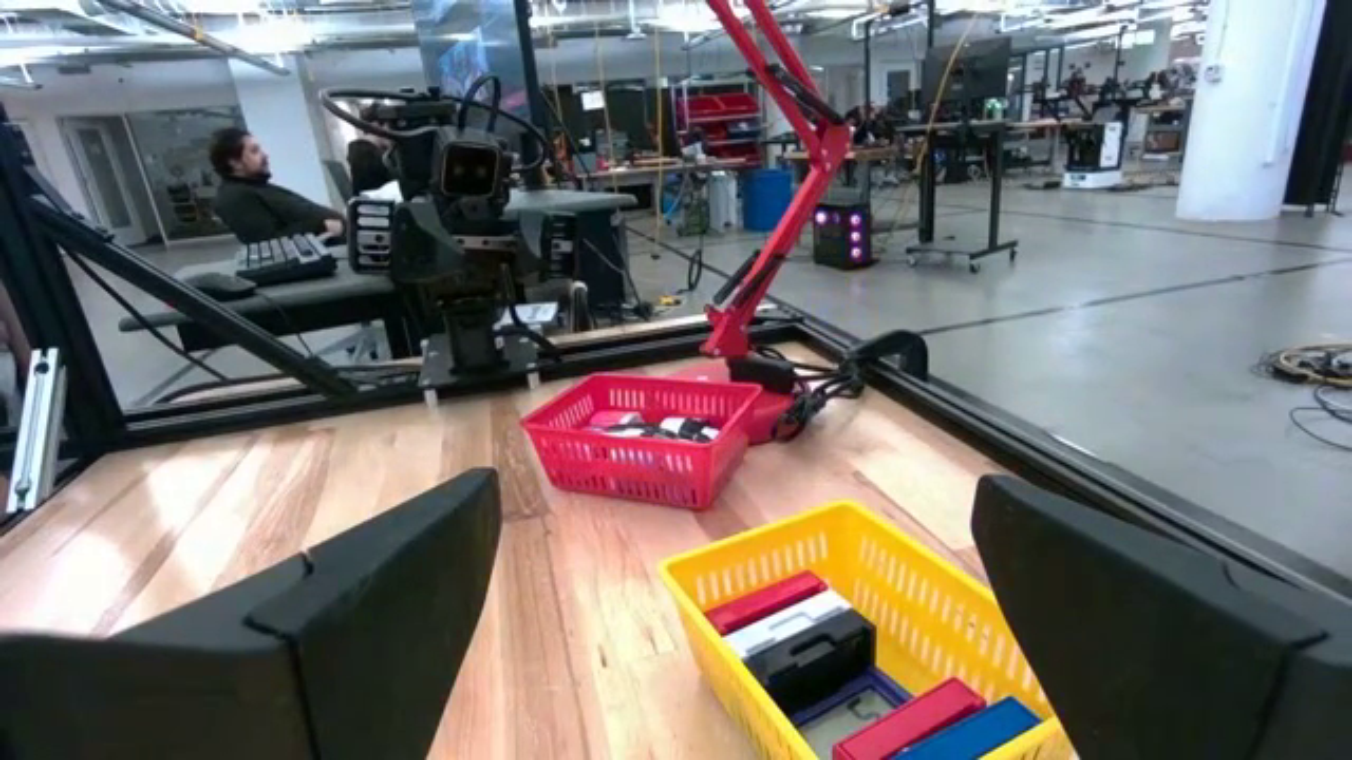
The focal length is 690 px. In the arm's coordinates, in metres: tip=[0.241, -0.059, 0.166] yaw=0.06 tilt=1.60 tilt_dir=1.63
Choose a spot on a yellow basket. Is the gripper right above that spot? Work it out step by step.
Yellow basket: pixel (932, 611)
Going straight down, the gripper lands: below the picture
Offset right in the picture: about 0.092 m
Offset up in the picture: about 0.160 m
Picture right, in the arm's axes = (cos(yaw), sin(yaw)) = (cos(0.06), sin(0.06)) = (0.998, 0.060)
Picture up, in the arm's axes = (-sin(yaw), cos(yaw)) = (-0.060, 0.998)
Move = offset right * picture right + offset up * picture up = 0.092 * (0.998, 0.060) + 0.160 * (-0.060, 0.998) = (0.082, 0.165) m
Target = tip + move = (0.241, -0.059) + (0.082, 0.165) = (0.323, 0.106) m
Distance to move = sqrt(0.082^2 + 0.165^2) = 0.184 m
Lined up (within 0.02 m)? 0.184 >= 0.02, so no
